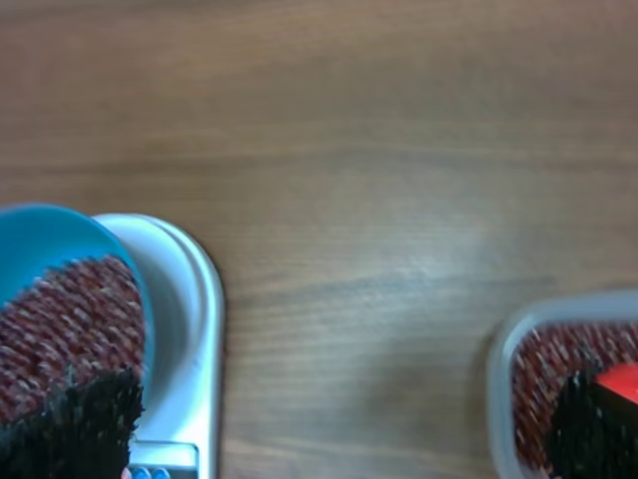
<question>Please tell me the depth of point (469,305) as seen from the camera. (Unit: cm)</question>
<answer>29.9 centimeters</answer>
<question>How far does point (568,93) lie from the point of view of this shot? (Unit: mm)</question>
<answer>316 millimeters</answer>
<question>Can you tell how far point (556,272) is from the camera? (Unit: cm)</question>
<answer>29.1 centimeters</answer>
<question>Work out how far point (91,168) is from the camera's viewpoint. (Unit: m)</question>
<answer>0.389 meters</answer>
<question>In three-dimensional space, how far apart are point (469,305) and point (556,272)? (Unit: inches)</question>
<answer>2.6 inches</answer>
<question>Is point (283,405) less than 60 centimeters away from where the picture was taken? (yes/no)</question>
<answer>yes</answer>
